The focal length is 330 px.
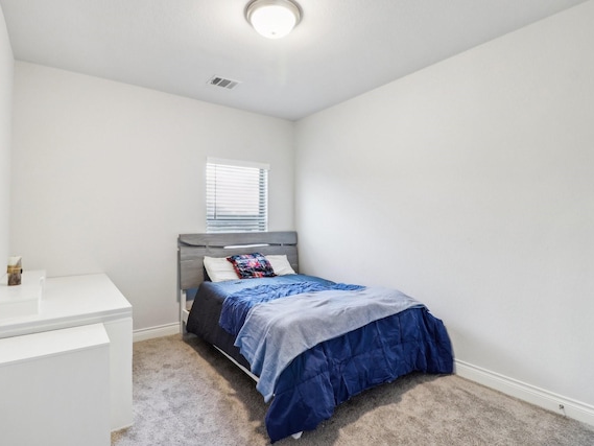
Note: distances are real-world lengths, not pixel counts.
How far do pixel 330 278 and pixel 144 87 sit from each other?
284cm

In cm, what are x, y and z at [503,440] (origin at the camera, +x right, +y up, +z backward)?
(115, -121, -185)

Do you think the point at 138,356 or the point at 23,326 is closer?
the point at 23,326

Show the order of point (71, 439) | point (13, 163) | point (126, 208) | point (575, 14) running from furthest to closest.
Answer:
point (126, 208) > point (13, 163) > point (575, 14) > point (71, 439)

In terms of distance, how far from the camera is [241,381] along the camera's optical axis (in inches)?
96.4

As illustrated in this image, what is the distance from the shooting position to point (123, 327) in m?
1.87

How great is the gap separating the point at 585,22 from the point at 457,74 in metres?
0.77

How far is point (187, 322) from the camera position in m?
3.23

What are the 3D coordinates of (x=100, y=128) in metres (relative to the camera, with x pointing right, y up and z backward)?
(-1.85, 0.89, -3.04)

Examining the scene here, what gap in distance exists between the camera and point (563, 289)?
214cm

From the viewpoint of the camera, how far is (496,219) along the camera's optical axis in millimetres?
2439

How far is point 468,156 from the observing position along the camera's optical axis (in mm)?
2590

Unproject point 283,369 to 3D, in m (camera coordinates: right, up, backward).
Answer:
(-0.08, -0.81, -1.82)

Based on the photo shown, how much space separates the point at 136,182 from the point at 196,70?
1.24 meters

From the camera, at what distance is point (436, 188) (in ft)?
9.20

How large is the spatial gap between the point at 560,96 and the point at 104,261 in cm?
381

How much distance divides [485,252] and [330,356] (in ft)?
4.70

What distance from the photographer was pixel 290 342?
191cm

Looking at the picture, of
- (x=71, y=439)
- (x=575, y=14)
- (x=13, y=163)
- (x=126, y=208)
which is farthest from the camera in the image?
(x=126, y=208)

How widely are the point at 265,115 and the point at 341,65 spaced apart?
1.53 metres

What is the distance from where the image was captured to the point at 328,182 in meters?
3.88

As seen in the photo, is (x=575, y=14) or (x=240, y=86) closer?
(x=575, y=14)
